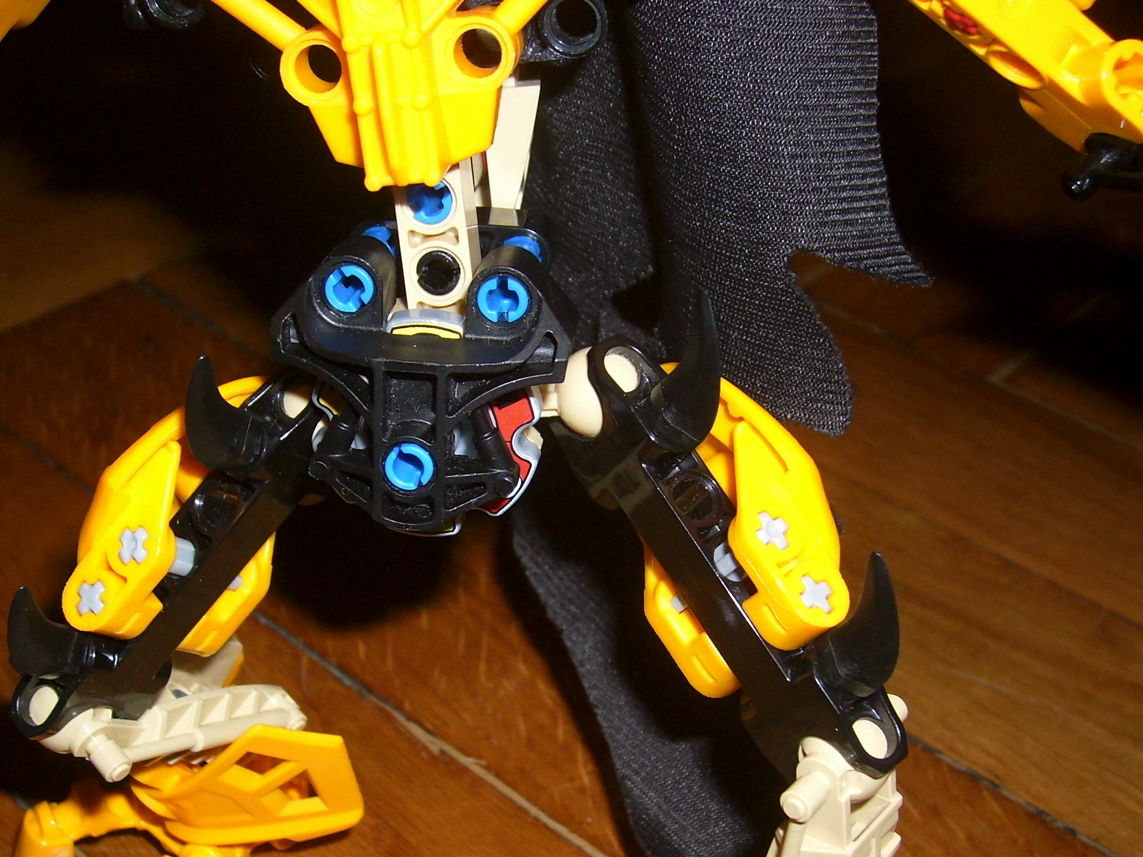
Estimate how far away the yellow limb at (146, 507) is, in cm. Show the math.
Edges: (222, 387), (222, 645)
True size ≈ 3.2 cm
Size in the image = 645 - 387 = 258 px
Focal length ≈ 1390 px
Distance = focal length * true size / size in the image = 1390 * 3.2 / 258 = 17.2 cm
